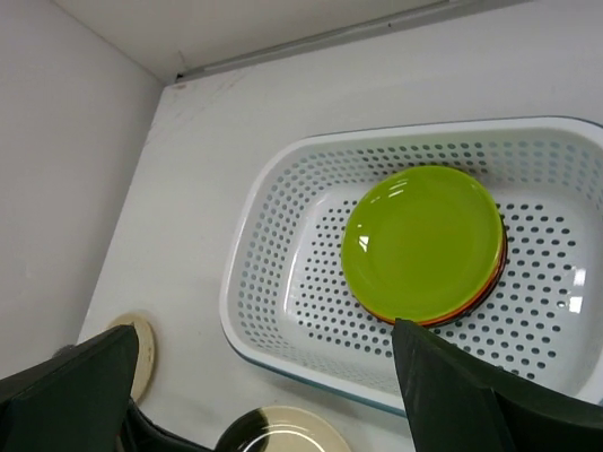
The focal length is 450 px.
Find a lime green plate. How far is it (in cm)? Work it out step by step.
Position in the image: (425, 234)
Endpoints: (353, 292), (490, 196)
Span in pixels = sqrt((490 - 353)^2 + (292 - 196)^2) = 167 px
Physical span: about 14.7 cm
Depth = focal length * physical span / span in pixels = 450 * 14.7 / 167 = 39.6 cm
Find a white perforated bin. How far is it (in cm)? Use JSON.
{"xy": [555, 324], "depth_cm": 36.1}
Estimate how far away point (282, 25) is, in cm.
66.0
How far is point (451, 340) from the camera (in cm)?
40.7
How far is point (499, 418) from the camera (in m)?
0.077
